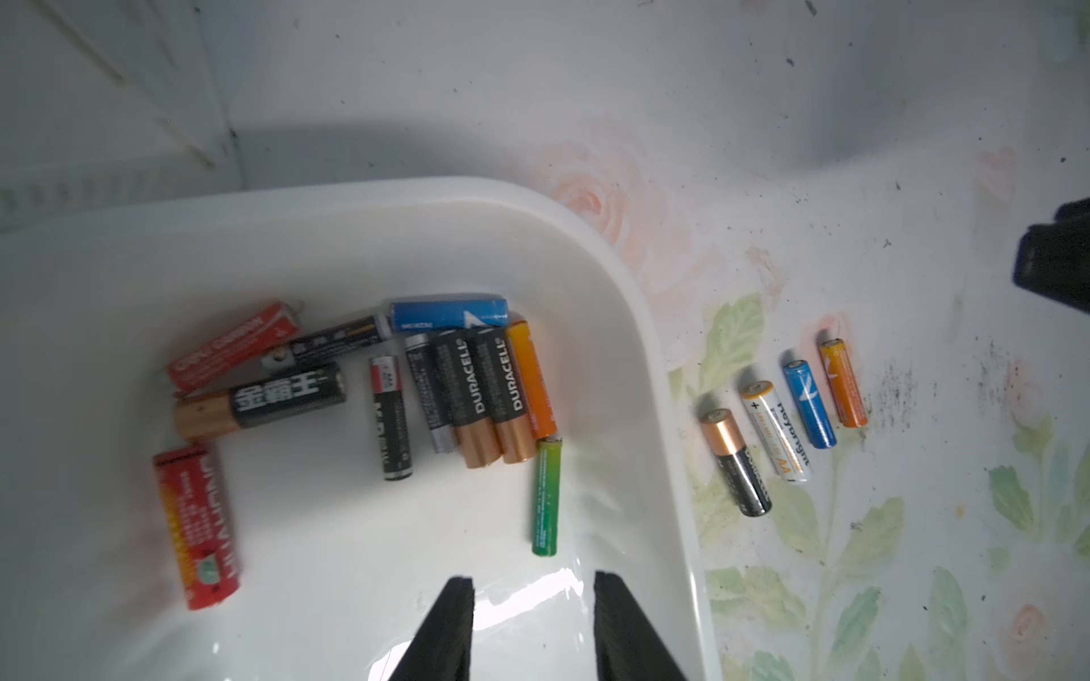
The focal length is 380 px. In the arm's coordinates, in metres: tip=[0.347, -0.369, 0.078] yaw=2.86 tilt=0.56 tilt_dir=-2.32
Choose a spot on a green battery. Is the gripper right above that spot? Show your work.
Green battery: pixel (546, 504)
Spot straight below the gripper: (494, 501)
Error right in the image ≈ 0.019 m
Error up in the image ≈ -0.001 m
Image right, in the arm's axes = (cos(yaw), sin(yaw)) = (cos(2.86), sin(2.86)) = (-0.961, 0.278)
Image up, in the arm's axes = (-sin(yaw), cos(yaw)) = (-0.278, -0.961)
Move = error right × image right + error up × image up = 0.019 × (-0.961, 0.278) + (-0.001) × (-0.278, -0.961) = (-0.018, 0.006) m
New position = tip + move = (0.347, -0.369) + (-0.018, 0.006) = (0.329, -0.363) m
Distance to move = √((-0.018)² + 0.006²) = 0.019 m
Lined up (within 0.02 m)? 0.019 < 0.02, so yes
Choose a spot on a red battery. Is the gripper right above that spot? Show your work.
Red battery: pixel (187, 471)
Spot straight below the gripper: (494, 501)
Error right in the image ≈ -0.098 m
Error up in the image ≈ 0.019 m
Image right, in the arm's axes = (cos(yaw), sin(yaw)) = (cos(2.86), sin(2.86)) = (-0.961, 0.278)
Image up, in the arm's axes = (-sin(yaw), cos(yaw)) = (-0.278, -0.961)
Move = error right × image right + error up × image up = -0.098 × (-0.961, 0.278) + 0.019 × (-0.278, -0.961) = (0.089, -0.046) m
New position = tip + move = (0.347, -0.369) + (0.089, -0.046) = (0.436, -0.415) m
Distance to move = √(0.089² + (-0.046)²) = 0.100 m
Lined up (within 0.02 m)? 0.100 ≥ 0.02, so no
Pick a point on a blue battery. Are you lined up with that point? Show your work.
Blue battery: pixel (796, 370)
Spot straight below the gripper: (494, 501)
Error right in the image ≈ 0.144 m
Error up in the image ≈ 0.049 m
Image right, in the arm's axes = (cos(yaw), sin(yaw)) = (cos(2.86), sin(2.86)) = (-0.961, 0.278)
Image up, in the arm's axes = (-sin(yaw), cos(yaw)) = (-0.278, -0.961)
Move = error right × image right + error up × image up = 0.144 × (-0.961, 0.278) + 0.049 × (-0.278, -0.961) = (-0.152, -0.007) m
New position = tip + move = (0.347, -0.369) + (-0.152, -0.007) = (0.195, -0.376) m
Distance to move = √((-0.152)² + (-0.007)²) = 0.152 m
Lined up (within 0.02 m)? 0.152 ≥ 0.02, so no
